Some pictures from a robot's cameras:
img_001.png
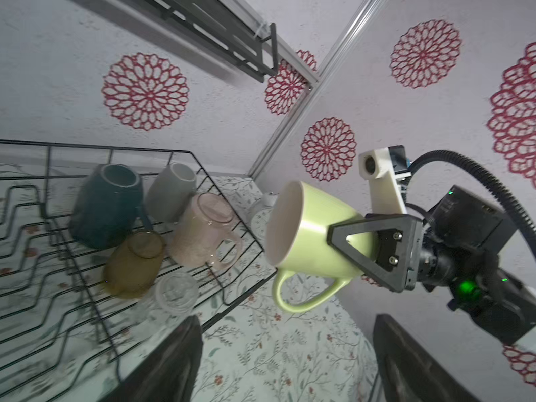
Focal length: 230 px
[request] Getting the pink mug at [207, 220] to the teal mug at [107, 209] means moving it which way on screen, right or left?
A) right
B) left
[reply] B
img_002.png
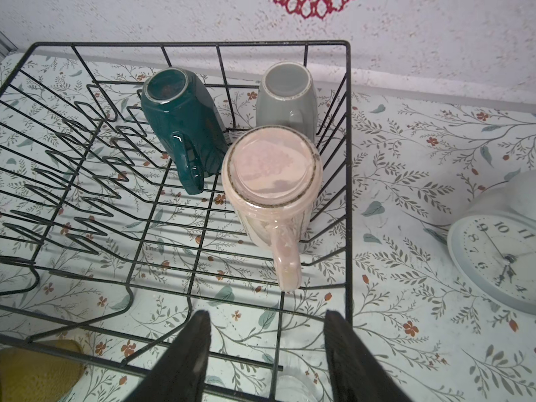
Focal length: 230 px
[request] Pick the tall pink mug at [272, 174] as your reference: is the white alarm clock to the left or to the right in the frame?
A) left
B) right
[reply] B
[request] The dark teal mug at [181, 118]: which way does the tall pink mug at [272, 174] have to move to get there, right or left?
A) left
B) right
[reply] A
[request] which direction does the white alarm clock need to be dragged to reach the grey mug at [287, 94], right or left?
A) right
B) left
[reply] B
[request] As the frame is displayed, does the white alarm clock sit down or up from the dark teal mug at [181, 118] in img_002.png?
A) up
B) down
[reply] B
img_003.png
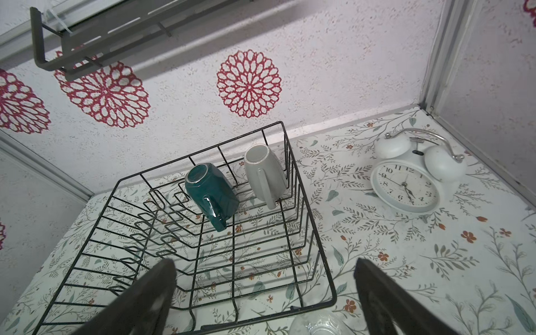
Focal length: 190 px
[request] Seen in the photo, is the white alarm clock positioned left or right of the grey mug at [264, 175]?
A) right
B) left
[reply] A
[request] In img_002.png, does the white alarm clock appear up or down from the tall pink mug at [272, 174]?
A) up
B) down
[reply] B
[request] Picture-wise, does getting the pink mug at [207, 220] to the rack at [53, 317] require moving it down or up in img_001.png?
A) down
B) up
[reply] A
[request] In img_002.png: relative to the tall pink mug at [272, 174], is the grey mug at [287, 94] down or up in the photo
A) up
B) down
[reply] A
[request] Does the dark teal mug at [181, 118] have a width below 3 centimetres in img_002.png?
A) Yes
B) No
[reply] B
